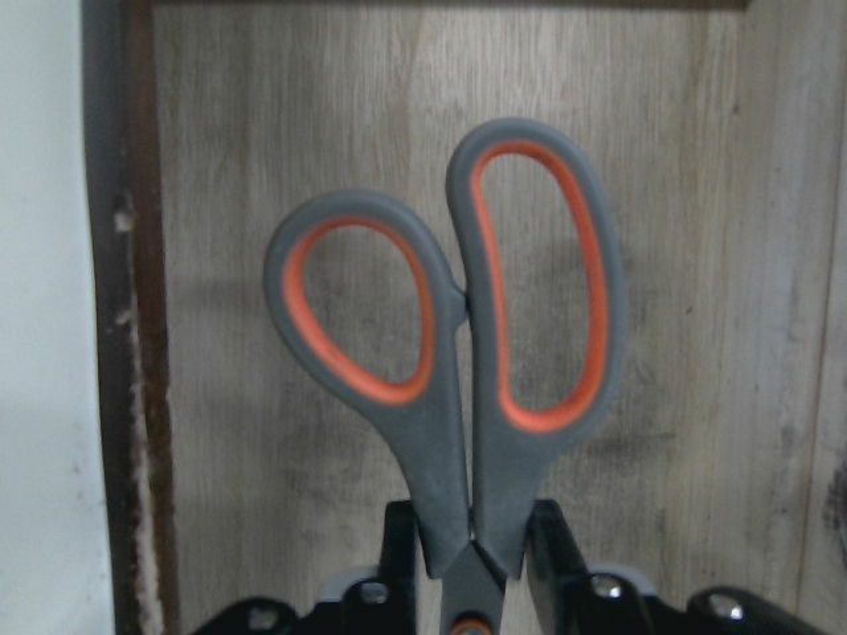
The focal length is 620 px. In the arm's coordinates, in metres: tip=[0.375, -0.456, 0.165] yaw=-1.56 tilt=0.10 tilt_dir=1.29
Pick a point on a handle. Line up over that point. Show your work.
Handle: pixel (519, 439)
Going straight down, the gripper lands at: (472, 540)
Offset right in the picture ≈ 0.011 m
Offset up in the picture ≈ 0.032 m
Picture right, in the arm's axes = (cos(yaw), sin(yaw)) = (cos(-1.56), sin(-1.56)) = (0.011, -1.000)
Picture up, in the arm's axes = (-sin(yaw), cos(yaw)) = (1.000, 0.011)
Move = offset right × picture right + offset up × picture up = 0.011 × (0.011, -1.000) + 0.032 × (1.000, 0.011) = (0.032, -0.011) m
Target = tip + move = (0.375, -0.456) + (0.032, -0.011) = (0.407, -0.467) m
Length of the move = √(0.032² + (-0.011)²) = 0.034 m
Already lined up (within 0.02 m)? 0.034 ≥ 0.02, so no
